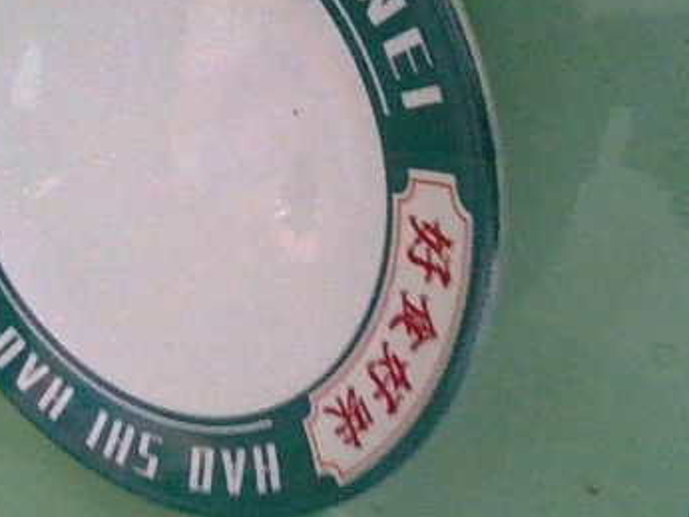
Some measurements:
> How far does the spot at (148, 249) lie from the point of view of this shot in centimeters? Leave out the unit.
19.8
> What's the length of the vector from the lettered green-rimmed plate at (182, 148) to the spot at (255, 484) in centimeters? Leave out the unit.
8.4
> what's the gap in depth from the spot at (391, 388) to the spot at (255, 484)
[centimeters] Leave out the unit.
2.9
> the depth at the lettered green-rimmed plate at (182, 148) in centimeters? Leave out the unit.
18.5
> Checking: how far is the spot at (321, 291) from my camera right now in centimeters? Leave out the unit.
17.9
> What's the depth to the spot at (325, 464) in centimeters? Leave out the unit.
17.8
